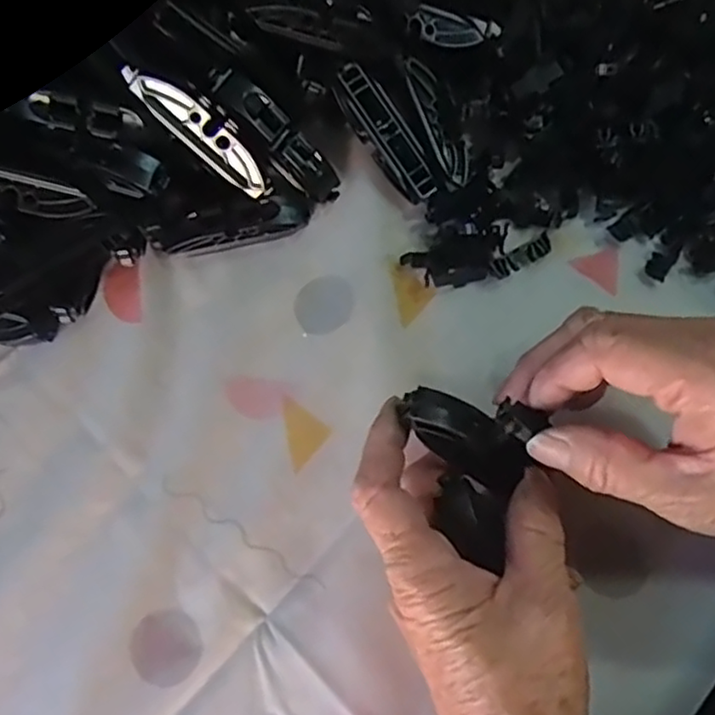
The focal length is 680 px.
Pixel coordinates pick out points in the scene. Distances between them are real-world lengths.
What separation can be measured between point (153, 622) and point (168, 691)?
1.17 inches

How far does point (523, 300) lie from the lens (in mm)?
337

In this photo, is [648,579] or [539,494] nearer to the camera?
[539,494]

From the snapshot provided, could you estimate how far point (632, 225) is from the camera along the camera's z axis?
1.128 ft

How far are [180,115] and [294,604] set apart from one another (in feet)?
0.75

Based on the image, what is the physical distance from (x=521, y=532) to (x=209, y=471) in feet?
0.49

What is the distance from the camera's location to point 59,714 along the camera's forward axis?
29.7 centimetres

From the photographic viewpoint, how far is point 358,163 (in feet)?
1.18

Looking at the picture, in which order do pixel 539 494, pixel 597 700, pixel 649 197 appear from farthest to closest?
pixel 649 197 → pixel 597 700 → pixel 539 494

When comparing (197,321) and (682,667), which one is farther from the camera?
(197,321)

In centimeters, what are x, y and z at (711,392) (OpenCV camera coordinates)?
(11.3, 1.1, 21.7)

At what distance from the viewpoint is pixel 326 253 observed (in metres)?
0.35

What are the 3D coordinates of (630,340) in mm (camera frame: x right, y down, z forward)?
(92, -6, 231)

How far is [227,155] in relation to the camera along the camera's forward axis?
325 millimetres

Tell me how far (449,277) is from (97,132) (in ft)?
0.59

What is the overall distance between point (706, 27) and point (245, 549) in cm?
35.0

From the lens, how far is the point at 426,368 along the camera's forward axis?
0.33 metres

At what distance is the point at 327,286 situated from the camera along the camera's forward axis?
343mm

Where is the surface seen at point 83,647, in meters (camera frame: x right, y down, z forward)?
(-0.122, 0.130, 0.305)

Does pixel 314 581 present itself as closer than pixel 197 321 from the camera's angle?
Yes

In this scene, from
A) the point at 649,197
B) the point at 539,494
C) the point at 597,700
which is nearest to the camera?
the point at 539,494

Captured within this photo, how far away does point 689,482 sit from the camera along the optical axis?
0.761 ft
